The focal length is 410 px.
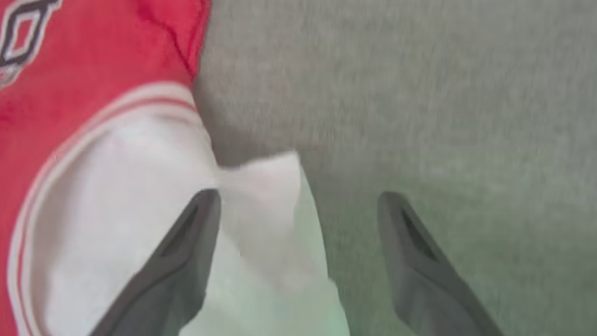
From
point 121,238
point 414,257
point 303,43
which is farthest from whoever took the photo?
point 303,43

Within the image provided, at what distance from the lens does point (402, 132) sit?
138mm

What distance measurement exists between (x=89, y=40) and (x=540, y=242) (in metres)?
0.171

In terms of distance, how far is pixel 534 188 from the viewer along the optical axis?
0.429 feet

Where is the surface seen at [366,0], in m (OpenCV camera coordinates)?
(0.025, -0.062, 0.146)

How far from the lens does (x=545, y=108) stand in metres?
0.133

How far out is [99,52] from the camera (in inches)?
5.84

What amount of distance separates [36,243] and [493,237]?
0.143 m

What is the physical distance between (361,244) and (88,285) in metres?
0.087

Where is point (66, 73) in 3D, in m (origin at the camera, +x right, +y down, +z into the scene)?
(-0.087, -0.035, 0.149)

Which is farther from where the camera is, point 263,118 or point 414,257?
point 263,118

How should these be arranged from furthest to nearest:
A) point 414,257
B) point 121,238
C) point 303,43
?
point 303,43
point 121,238
point 414,257

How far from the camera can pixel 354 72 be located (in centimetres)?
14.3

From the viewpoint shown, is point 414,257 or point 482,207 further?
point 482,207

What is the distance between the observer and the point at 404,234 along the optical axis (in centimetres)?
9.3

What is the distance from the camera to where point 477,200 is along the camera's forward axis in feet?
0.436

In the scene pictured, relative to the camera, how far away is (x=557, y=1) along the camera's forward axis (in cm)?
13.6

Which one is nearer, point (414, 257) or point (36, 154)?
point (414, 257)

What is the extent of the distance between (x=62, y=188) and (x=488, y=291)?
13.8 cm

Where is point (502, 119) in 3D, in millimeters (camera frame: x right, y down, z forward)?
(68, -16, 135)

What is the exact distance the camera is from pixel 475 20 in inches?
5.49

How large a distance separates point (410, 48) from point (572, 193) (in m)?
0.069
